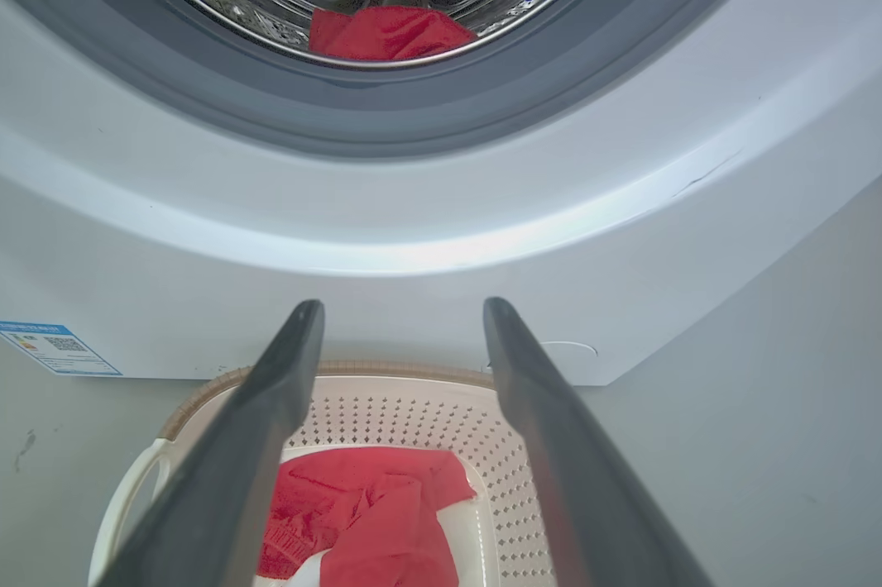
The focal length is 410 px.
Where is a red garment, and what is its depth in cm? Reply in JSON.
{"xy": [390, 31], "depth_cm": 27.3}
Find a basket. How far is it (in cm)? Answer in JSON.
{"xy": [405, 406], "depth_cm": 36.5}
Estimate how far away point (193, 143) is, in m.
0.218
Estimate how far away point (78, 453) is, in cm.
40.2
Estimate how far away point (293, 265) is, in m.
0.275
